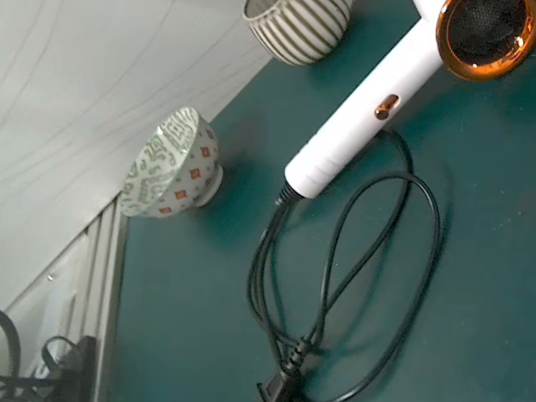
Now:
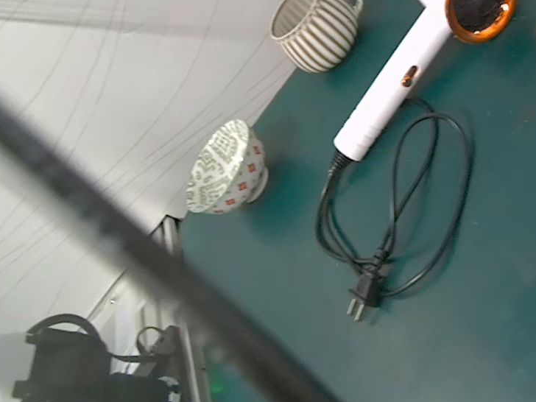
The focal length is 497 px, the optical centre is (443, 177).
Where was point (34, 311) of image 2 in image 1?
out of view
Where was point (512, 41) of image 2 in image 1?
[525, 84]
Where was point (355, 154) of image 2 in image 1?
[307, 191]
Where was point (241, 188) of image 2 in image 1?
[180, 196]
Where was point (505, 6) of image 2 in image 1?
[520, 39]
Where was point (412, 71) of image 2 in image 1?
[390, 100]
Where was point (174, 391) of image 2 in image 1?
out of view
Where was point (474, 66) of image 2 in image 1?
[472, 106]
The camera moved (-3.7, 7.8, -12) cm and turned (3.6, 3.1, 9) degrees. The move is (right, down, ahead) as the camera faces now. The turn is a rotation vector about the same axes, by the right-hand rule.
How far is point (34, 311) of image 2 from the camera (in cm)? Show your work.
Same point in image 1: out of view, so can't triangulate
Estimated depth ≈ 74.6 cm
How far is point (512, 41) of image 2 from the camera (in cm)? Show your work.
Same point in image 1: (525, 84)
Lens distortion: small, but non-square pixels can throw off triangulation
Estimated depth ≈ 48.6 cm
